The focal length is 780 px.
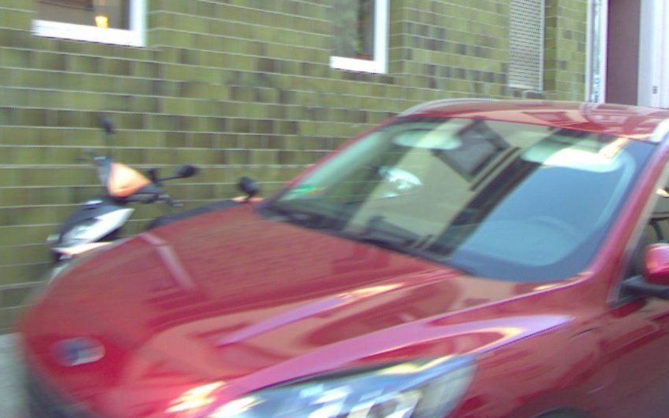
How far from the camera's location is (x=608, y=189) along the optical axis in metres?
2.81

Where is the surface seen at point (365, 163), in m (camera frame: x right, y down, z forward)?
(0.14, -0.22, 3.74)

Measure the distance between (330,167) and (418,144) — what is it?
44 cm

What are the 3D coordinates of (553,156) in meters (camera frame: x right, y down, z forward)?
(0.88, -0.21, 3.19)

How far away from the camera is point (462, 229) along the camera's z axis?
417 centimetres

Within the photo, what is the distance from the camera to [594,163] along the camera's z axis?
3.06 m

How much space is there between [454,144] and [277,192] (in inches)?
32.6

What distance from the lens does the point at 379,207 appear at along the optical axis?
10.2ft

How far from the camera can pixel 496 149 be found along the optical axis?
3.19 metres

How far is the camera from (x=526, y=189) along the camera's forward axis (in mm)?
3708

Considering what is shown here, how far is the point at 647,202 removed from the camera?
2.69 meters

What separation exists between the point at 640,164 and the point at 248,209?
5.09 ft

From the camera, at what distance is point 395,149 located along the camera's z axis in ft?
11.5

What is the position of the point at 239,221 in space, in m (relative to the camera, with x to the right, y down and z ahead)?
(-0.39, 0.04, 3.13)

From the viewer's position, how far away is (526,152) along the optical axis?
330 centimetres
